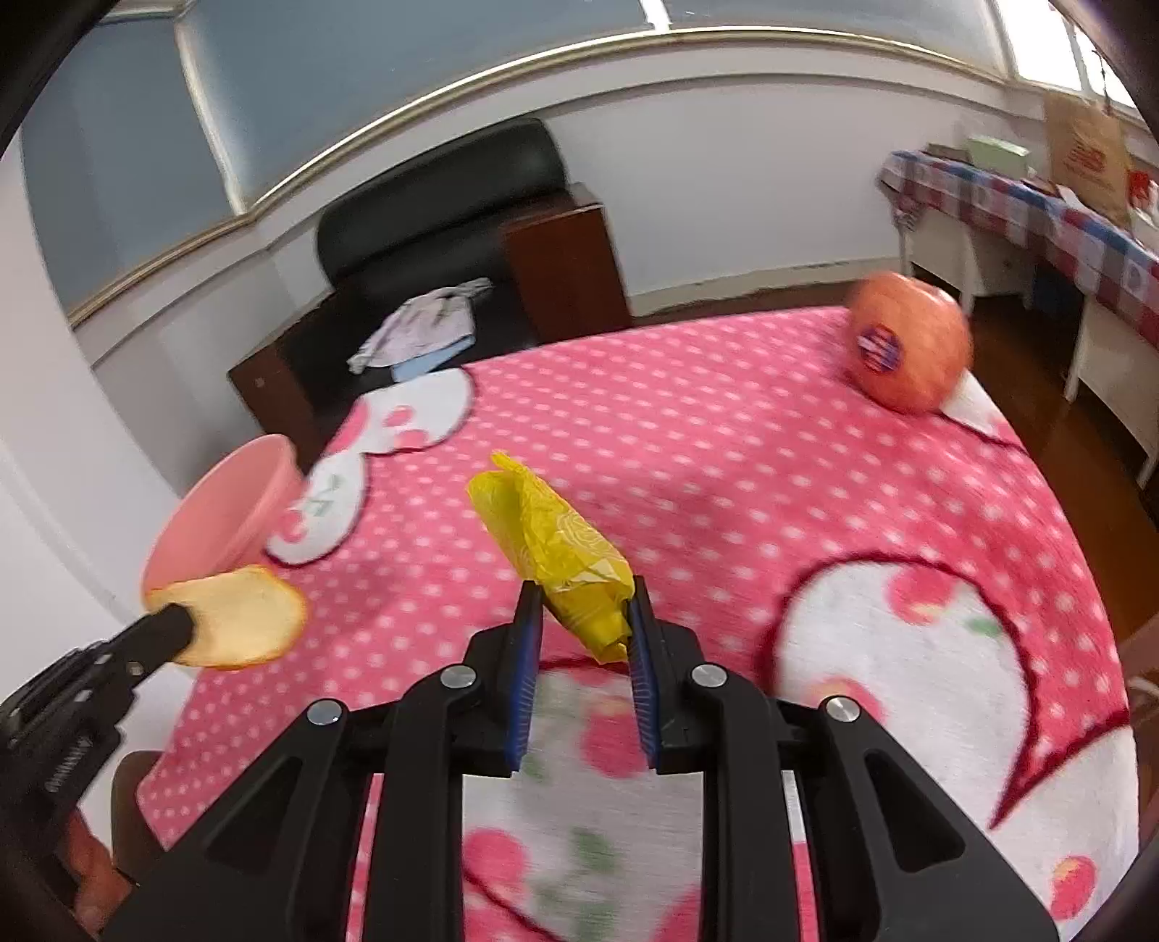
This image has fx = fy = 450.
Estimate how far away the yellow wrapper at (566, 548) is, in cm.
13.1
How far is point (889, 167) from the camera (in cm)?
102.9
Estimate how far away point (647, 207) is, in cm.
127.5
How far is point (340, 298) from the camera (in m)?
1.02
